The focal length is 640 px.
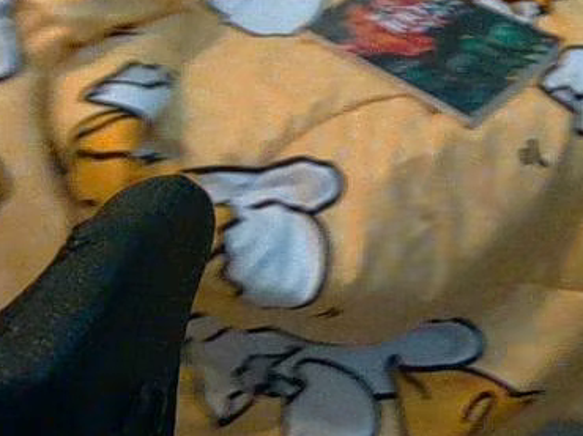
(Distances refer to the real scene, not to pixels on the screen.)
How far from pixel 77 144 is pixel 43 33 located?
102mm

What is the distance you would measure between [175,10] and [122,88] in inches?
5.49

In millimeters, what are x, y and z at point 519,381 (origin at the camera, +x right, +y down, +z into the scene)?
(198, 143, 558)

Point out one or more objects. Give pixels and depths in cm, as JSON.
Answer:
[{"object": "book", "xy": [437, 40], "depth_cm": 56.3}]

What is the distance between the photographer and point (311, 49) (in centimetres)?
57.5

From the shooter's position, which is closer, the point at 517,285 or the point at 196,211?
the point at 196,211

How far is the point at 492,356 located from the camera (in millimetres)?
568

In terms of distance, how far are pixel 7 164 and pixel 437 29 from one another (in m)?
0.371

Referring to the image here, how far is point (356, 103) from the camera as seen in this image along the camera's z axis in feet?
1.717

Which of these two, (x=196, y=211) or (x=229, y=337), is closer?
(x=196, y=211)

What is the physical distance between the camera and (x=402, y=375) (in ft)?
1.928

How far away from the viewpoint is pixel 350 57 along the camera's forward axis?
22.10 inches

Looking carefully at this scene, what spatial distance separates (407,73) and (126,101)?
0.231 meters

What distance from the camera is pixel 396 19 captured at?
1.932 feet

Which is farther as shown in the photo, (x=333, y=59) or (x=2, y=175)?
(x=333, y=59)

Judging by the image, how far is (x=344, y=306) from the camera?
471mm

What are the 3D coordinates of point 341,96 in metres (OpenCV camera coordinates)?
(0.041, -0.100, 0.527)

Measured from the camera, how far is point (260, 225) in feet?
1.511
